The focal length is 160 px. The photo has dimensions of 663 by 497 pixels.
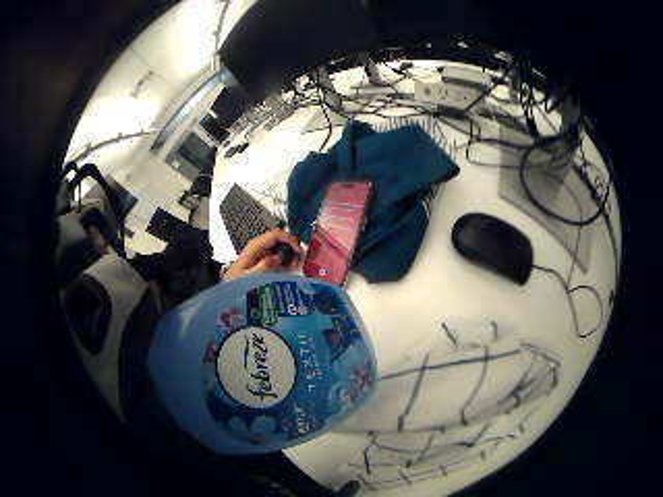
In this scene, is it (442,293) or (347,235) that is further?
(347,235)

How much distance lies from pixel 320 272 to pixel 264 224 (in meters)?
0.166

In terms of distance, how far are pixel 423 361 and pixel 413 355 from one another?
0.013 metres

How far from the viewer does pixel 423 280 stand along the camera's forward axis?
152 millimetres

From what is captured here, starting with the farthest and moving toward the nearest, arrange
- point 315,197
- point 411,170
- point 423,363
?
point 315,197 → point 411,170 → point 423,363

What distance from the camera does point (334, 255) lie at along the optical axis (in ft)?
0.633

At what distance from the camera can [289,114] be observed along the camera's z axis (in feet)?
1.718

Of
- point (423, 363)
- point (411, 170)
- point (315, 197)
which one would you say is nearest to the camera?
point (423, 363)

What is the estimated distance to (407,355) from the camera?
0.417 feet

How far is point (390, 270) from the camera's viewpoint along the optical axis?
163mm

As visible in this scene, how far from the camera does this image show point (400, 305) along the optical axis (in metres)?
0.153

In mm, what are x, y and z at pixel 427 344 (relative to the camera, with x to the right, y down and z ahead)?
(92, 106, 123)

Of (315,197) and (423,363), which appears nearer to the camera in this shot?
(423,363)

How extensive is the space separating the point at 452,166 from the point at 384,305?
0.560 feet

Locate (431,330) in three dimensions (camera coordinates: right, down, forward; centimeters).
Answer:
(9.6, 9.2, 12.8)

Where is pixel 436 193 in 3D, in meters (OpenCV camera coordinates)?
(0.130, -0.060, 0.178)

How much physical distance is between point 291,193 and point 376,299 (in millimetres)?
191

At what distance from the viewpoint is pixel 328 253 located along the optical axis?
19.9 cm

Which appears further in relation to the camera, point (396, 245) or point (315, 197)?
point (315, 197)

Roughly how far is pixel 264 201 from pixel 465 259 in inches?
14.70

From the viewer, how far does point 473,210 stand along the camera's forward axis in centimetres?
15.0

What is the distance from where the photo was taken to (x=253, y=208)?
330 millimetres
